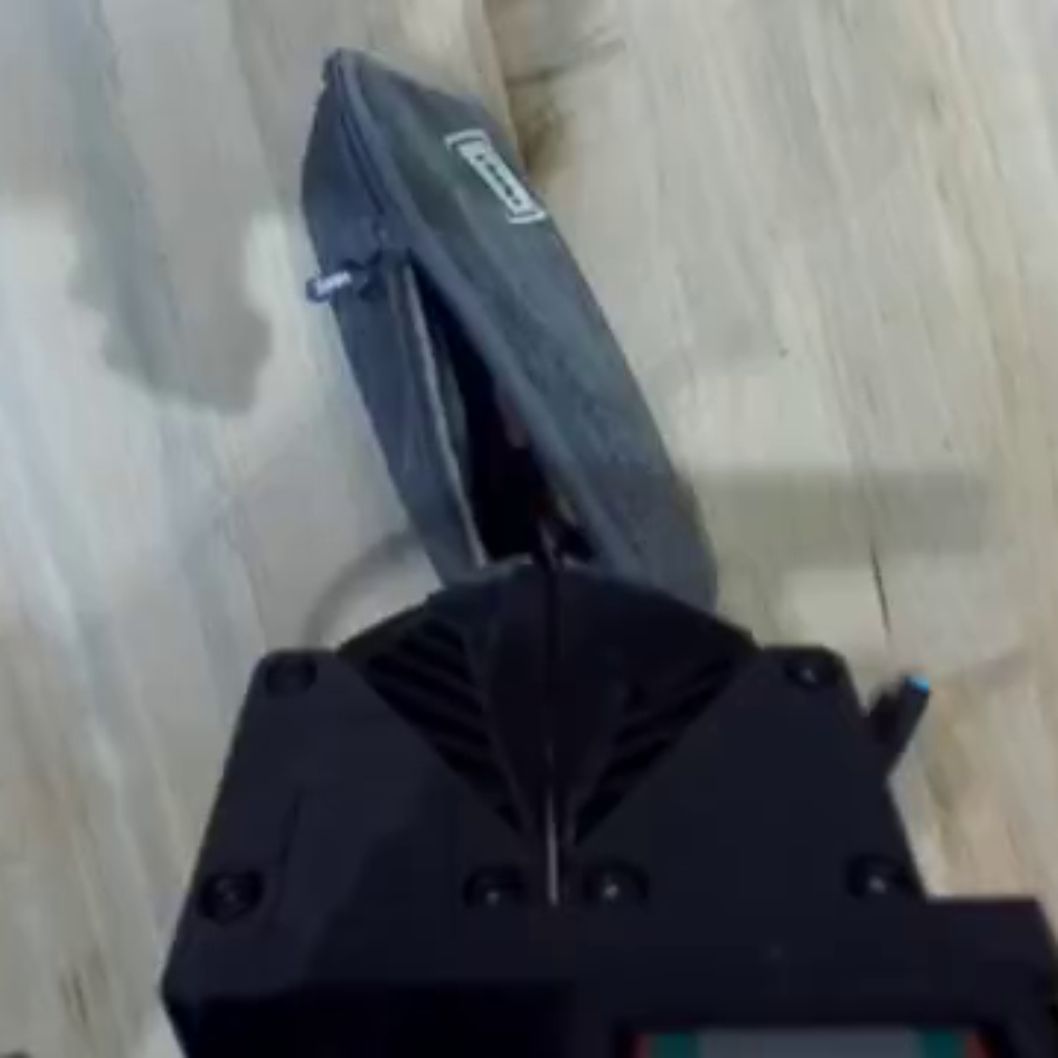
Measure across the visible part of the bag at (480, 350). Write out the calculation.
Physical span ≈ 8.0 cm
Edges: (369, 405), (591, 297)
Apparent span = sqrt((591 - 369)^2 + (405 - 297)^2) = 247 px
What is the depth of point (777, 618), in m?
0.395
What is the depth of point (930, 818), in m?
0.396
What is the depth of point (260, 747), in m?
0.152
